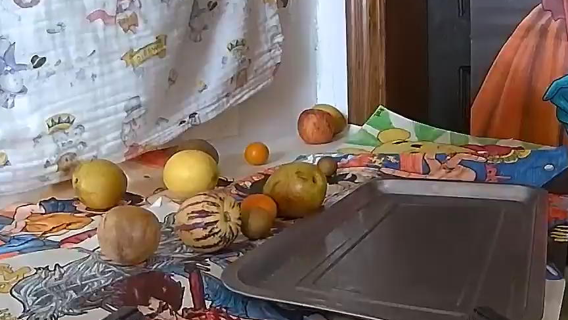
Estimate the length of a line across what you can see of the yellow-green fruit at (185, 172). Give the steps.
Physical size: about 6.0 cm
Opposite edges: (164, 181), (215, 162)
Size in the image = sqrt((215 - 164)^2 + (181 - 162)^2) = 54 px
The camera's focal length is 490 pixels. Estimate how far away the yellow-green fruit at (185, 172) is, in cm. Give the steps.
Depth = focal length * physical size / size in the image = 490 * 6.0 / 54 = 54.4 cm
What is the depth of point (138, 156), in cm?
61.7
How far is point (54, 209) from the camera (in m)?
0.490
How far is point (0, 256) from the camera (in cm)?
35.5
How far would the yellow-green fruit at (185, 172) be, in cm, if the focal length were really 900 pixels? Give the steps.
Depth = focal length * physical size / size in the image = 900 * 6.0 / 54 = 100.0 cm
